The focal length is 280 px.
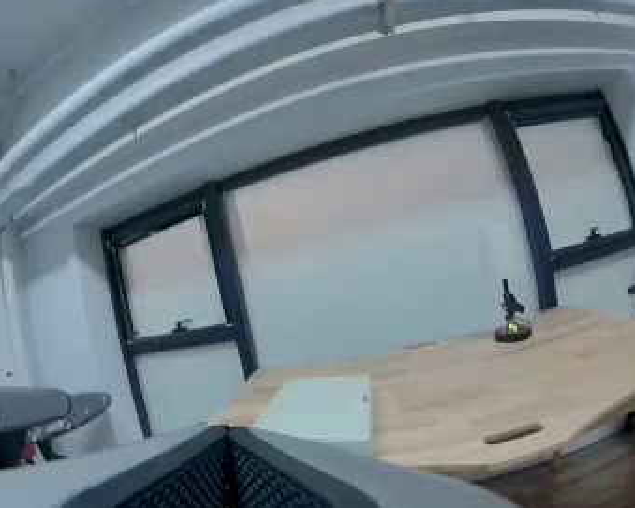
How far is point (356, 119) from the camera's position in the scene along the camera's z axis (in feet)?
4.502

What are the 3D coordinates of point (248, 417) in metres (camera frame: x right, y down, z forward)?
(-0.168, 0.435, 0.665)

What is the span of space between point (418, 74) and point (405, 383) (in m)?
1.271

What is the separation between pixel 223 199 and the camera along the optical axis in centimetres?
160.4

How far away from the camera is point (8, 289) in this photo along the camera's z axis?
1213mm

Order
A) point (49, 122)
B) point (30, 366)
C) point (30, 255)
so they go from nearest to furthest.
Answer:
1. point (49, 122)
2. point (30, 366)
3. point (30, 255)

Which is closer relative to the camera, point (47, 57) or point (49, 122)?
point (49, 122)

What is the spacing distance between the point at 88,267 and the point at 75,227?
0.277m

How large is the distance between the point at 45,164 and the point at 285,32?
1.301 meters

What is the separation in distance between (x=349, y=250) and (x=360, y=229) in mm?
121

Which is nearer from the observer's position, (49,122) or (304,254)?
(49,122)

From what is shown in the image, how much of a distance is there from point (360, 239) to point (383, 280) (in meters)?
0.239

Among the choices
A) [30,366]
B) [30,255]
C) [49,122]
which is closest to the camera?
[49,122]

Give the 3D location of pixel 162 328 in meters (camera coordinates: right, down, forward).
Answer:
(-0.999, 0.484, 1.607)

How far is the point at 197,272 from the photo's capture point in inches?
62.93

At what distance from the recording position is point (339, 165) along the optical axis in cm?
155.9

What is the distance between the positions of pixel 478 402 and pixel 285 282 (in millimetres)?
1132

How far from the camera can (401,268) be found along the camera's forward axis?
148.2cm

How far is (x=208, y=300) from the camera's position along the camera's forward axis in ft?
5.188

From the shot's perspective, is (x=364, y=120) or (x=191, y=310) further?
(x=191, y=310)

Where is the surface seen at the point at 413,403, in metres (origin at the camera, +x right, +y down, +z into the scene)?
(0.238, 0.338, 0.621)

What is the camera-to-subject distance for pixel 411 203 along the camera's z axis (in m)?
1.504

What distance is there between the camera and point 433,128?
1.493 metres
